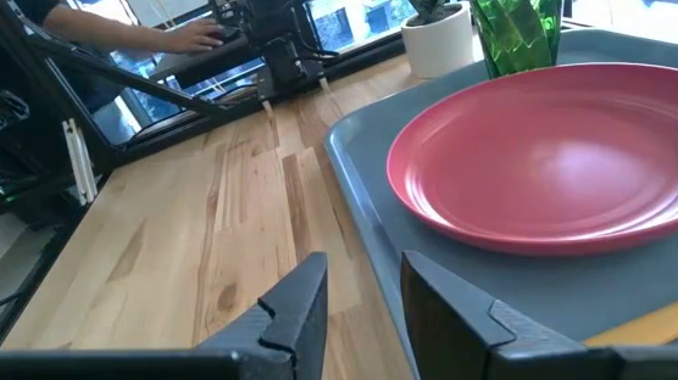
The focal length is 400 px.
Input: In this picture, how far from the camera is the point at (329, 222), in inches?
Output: I'd estimate 14.9 inches.
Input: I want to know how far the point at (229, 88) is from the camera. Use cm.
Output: It's roughly 78.4 centimeters from the lens.
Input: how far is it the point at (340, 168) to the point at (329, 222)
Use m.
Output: Just about 0.060 meters.
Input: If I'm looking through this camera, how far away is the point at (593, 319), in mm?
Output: Roughly 225 millimeters from the viewpoint.
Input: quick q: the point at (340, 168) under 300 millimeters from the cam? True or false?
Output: false
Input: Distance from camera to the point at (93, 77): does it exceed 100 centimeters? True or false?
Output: false
